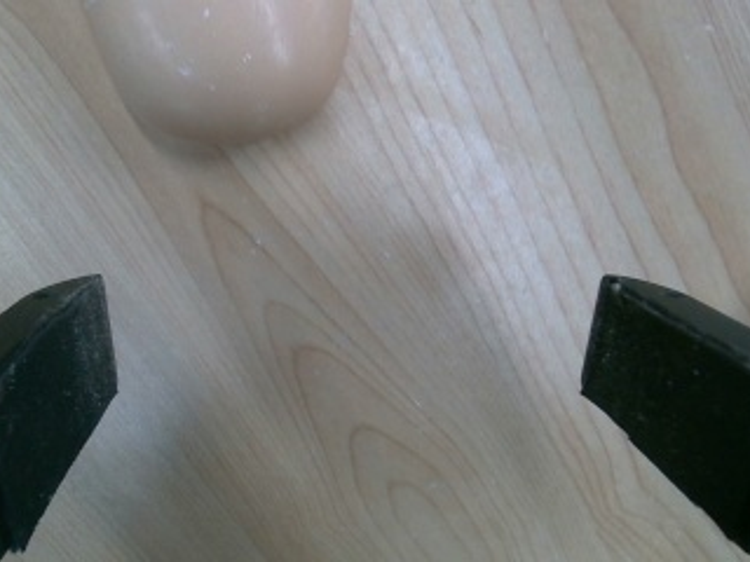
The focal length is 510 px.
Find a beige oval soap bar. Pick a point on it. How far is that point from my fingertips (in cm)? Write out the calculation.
Where the fingertips would meet: pixel (360, 310), depth: about 11.2 cm
Beige oval soap bar: pixel (223, 64), depth: about 10.1 cm
Ahead = object depth - fingertip depth = 10.1 - 11.2 = -1.1 cm
Right of the fingertips: about -2.8 cm
Down from the fingertips: about -5.0 cm
Distance = sqrt(ahead^2 + right^2 + down^2) = sqrt((-1.1)^2 + (-2.8)^2 + (-5.0)^2) = 5.8 cm
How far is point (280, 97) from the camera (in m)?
0.11
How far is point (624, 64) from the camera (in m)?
0.13
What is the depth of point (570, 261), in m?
0.14
